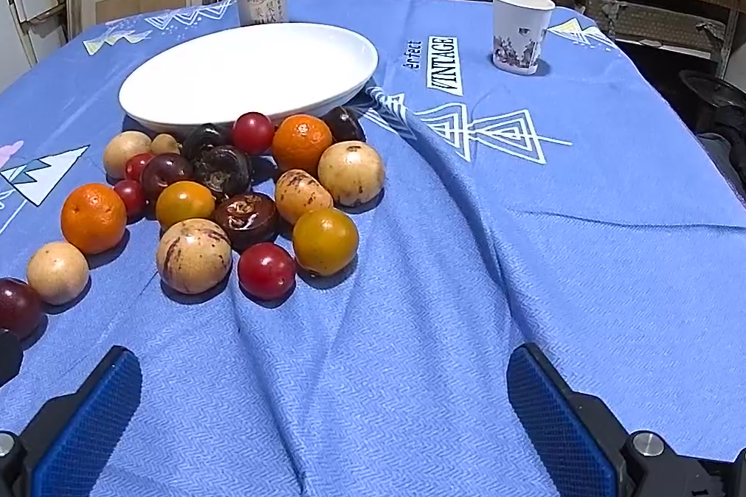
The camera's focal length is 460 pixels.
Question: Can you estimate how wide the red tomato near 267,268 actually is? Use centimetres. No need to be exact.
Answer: 3

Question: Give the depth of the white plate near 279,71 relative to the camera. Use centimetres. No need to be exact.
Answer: 47

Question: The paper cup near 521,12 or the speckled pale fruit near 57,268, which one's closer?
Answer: speckled pale fruit

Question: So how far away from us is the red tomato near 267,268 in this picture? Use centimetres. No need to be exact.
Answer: 24

